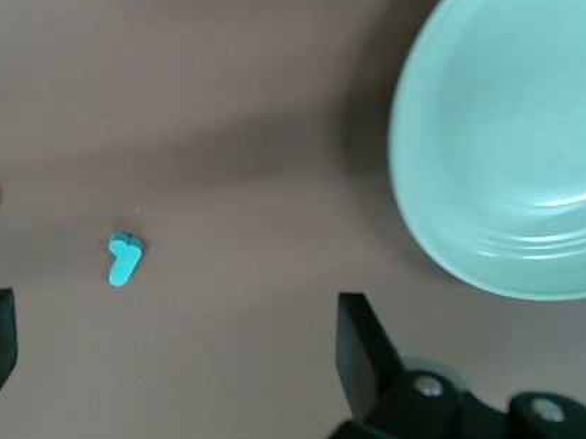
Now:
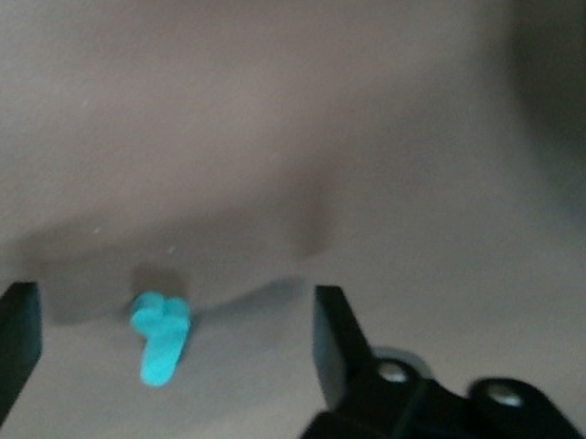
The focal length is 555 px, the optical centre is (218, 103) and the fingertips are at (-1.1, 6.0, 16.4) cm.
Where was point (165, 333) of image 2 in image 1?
[127, 255]
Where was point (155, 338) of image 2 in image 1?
[121, 257]
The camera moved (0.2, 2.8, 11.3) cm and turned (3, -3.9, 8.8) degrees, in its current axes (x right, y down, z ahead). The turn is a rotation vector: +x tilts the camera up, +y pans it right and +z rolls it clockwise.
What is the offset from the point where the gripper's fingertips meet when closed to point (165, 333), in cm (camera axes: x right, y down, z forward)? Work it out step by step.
Same point in image 1: (127, 255)
Lens distortion: small
With the camera's turn undone = (127, 255) rotated by (-3, 3.9, -8.8) degrees = (191, 295)
Shift in y = 295 - 333 = -38 px
Pixels from centre = 295 - 103 = 192 px
Depth = (focal length × move down - pixels from centre × move ahead) / shift = (555 × 2.8 - 192 × 11.3) / (-38) = (1554 - 2169.6) / (-38) = -615.6 / (-38) = 16.2 cm
Right of the camera = (x - centre x) × depth / focal length = (165 - 218) × 16.2 / 555 = -1.5 cm
Down from the camera = (y - centre y) × depth / focal length = (333 - 103) × 16.2 / 555 = 6.7 cm
From the fingertips = (right, down, depth) - fingertips = (-1.5, 6.7, 16.2) - (-1.1, 6.0, 16.4) = (-0.4, 0.7, -0.2) cm
Is that point where the fingertips would close? yes
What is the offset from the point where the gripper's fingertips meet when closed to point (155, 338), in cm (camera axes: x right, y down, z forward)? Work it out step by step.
Same point in image 1: (121, 257)
Lens distortion: small
With the camera's turn undone = (121, 257) rotated by (-3, 3.9, -8.8) degrees = (185, 298)
Shift in y = 298 - 338 = -40 px
Pixels from centre = 298 - 103 = 195 px
Depth = (focal length × move down - pixels from centre × move ahead) / shift = (555 × 2.8 - 195 × 11.3) / (-40) = (1554 - 2203.5) / (-40) = -649.5 / (-40) = 16.2 cm
Right of the camera = (x - centre x) × depth / focal length = (155 - 218) × 16.2 / 555 = -1.8 cm
Down from the camera = (y - centre y) × depth / focal length = (338 - 103) × 16.2 / 555 = 6.9 cm
From the fingertips = (right, down, depth) - fingertips = (-1.8, 6.9, 16.2) - (-1.1, 6.0, 16.4) = (-0.7, 0.9, -0.2) cm
Is that point where the fingertips would close? yes
